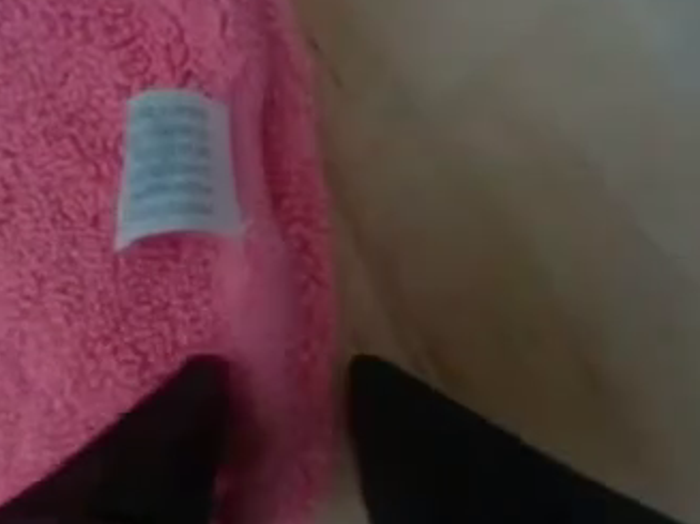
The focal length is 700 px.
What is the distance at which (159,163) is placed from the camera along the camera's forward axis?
10.2 cm

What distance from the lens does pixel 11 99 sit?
4.50 inches

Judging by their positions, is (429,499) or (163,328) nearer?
(429,499)

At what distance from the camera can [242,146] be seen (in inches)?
4.13

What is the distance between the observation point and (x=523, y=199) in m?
0.10

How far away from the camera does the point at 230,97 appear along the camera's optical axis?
0.10 metres

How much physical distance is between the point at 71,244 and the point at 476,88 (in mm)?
70

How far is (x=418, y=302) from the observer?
0.10 m

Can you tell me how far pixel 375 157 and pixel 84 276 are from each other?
5.3 cm

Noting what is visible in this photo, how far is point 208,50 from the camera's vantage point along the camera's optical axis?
106mm

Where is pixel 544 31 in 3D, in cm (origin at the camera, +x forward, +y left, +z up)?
(10.0, -2.6, 3.1)

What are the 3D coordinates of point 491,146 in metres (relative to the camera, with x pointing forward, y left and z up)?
(0.102, -0.019, 0.016)

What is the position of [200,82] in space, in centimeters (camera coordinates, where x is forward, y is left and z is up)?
(10.6, 2.3, 2.8)

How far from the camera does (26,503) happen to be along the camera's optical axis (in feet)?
0.19

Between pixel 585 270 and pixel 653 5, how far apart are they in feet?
0.12

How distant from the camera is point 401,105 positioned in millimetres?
105

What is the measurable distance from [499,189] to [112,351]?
0.218 feet

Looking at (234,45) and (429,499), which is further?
(234,45)

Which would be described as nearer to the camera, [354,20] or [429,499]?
[429,499]

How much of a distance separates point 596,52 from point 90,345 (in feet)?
0.29

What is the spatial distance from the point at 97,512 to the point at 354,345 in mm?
56
